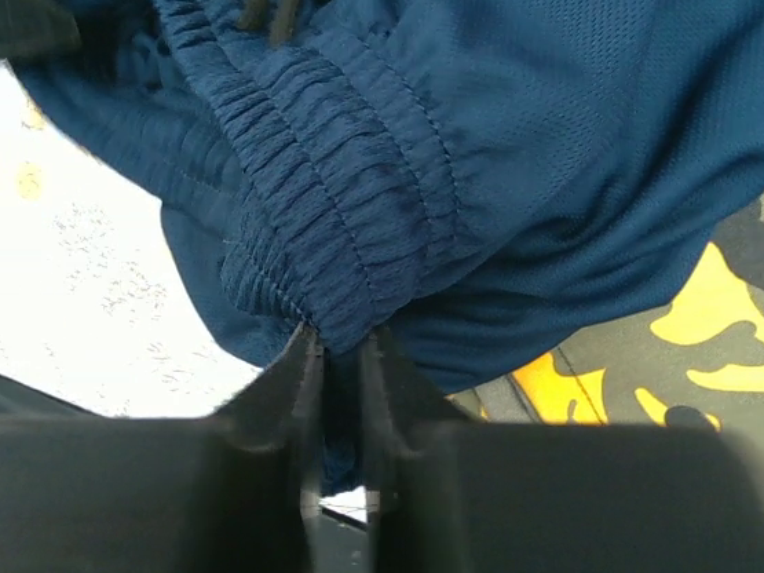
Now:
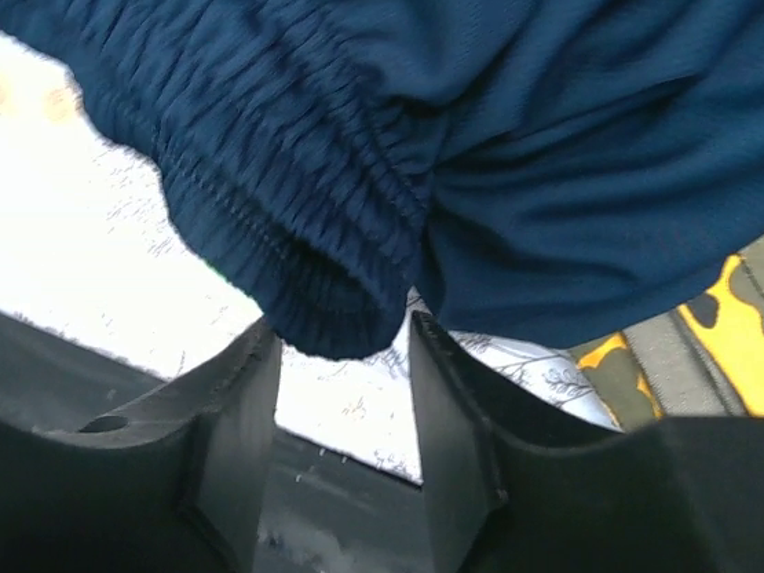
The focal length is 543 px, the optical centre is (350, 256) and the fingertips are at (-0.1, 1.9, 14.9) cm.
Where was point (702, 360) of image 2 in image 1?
[521, 398]
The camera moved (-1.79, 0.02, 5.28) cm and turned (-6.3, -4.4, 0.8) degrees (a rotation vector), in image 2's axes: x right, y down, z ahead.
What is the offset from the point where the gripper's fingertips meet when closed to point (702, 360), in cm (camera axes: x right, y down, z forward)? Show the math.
In image 1: (521, 398)
Lens distortion: small
With the camera's turn undone = (521, 398) rotated by (6.3, 4.4, -0.8) degrees = (565, 336)
Disparity in x = 565 - 702 = -137 px
Pixels from centre = 565 - 350 = 215 px
Depth = (focal length * move right - pixels from centre * move ahead) / disparity = (543 * (-1.79) - 215 * 5.28) / (-137) = (-971.97 - 1135.2) / (-137) = -2107.17 / (-137) = 15.4 cm
Right of the camera = (x - centre x) * depth / focal length = (702 - 350) * 15.4 / 543 = 10.0 cm
Down from the camera = (y - centre y) * depth / focal length = (360 - 256) * 15.4 / 543 = 2.9 cm
Offset = (right, down, depth) - fingertips = (10.0, 2.9, 15.4) - (-0.1, 1.9, 14.9) = (10.1, 1.0, 0.5) cm
Between the fingers? no
